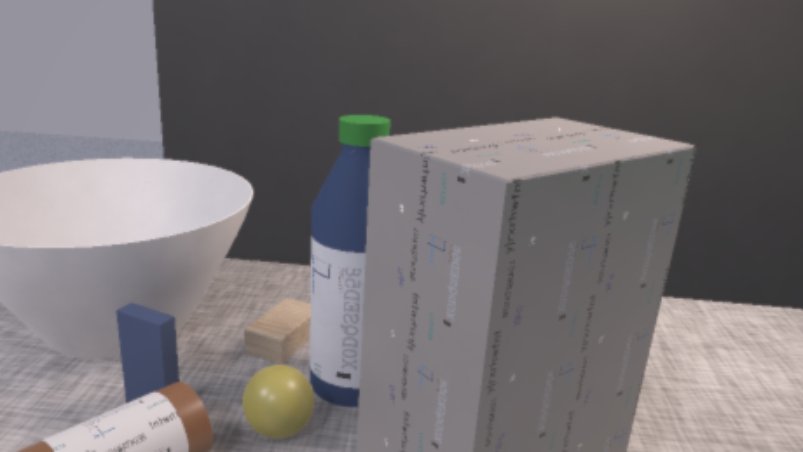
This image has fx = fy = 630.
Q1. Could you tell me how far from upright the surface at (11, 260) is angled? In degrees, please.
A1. About 21°.

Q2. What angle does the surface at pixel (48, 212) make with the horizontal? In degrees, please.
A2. About 63°.

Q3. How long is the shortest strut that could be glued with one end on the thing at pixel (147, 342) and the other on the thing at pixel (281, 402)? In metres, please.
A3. About 0.042 m.

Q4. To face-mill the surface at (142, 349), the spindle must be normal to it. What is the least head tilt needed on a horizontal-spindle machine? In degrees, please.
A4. About 0°.

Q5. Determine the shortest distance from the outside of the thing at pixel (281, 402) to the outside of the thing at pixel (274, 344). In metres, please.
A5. About 0.053 m.

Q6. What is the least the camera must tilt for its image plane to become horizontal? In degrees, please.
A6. About 71°.

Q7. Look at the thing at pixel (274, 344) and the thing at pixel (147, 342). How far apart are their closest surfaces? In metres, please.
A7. About 0.080 m.

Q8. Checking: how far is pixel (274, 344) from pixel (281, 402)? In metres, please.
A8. About 0.097 m.

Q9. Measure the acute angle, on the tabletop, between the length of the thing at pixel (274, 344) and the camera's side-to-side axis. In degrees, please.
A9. About 69°.

